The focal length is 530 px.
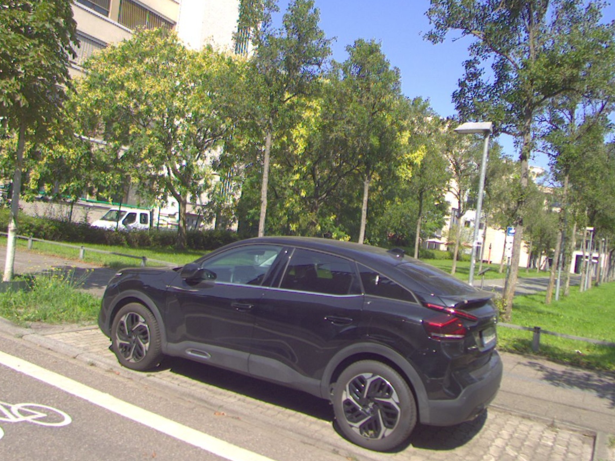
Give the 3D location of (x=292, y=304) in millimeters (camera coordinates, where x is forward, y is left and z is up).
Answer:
(4575, 129, -619)

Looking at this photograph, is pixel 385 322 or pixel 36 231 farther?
pixel 36 231

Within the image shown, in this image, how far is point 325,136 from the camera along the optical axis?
1936 centimetres

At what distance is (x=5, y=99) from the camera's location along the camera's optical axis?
7.45m

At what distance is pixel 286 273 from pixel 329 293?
0.49 metres

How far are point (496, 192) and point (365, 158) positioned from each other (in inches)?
884

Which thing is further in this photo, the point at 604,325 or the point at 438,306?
the point at 604,325

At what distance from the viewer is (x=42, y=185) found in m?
18.7

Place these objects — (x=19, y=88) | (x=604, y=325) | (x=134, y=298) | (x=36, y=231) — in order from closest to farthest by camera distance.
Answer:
1. (x=134, y=298)
2. (x=19, y=88)
3. (x=604, y=325)
4. (x=36, y=231)

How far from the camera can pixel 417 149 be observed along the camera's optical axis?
66.2 feet

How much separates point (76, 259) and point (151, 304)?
32.8ft

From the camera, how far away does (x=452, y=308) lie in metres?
4.02

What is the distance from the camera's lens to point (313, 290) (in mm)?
4701

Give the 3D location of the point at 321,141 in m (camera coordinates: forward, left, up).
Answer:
(19.49, -0.53, 3.14)

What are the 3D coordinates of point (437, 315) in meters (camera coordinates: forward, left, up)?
(4.08, -1.01, -0.63)

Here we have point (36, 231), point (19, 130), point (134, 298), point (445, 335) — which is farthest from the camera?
point (36, 231)

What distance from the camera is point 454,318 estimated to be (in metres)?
4.08

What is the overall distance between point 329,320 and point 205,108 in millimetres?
15140

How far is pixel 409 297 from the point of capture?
429cm

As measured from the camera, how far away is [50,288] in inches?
326

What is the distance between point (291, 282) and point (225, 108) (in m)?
11.1

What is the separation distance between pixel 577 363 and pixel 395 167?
15.7m

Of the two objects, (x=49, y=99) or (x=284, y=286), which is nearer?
(x=284, y=286)
